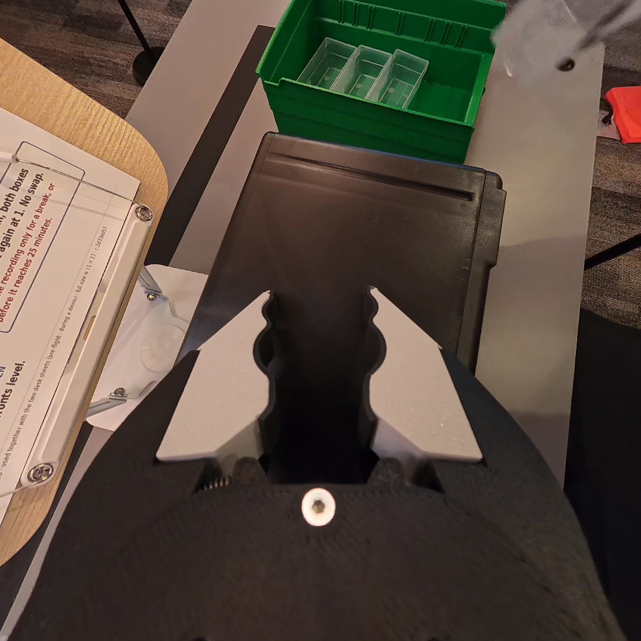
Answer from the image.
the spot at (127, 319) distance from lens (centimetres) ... 37.1
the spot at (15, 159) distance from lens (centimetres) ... 17.6
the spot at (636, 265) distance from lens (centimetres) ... 108.7
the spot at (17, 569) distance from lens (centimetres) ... 31.1
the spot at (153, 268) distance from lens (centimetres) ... 39.0
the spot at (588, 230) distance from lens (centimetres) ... 113.0
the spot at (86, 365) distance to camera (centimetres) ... 18.5
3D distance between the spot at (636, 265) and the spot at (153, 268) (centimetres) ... 167.6
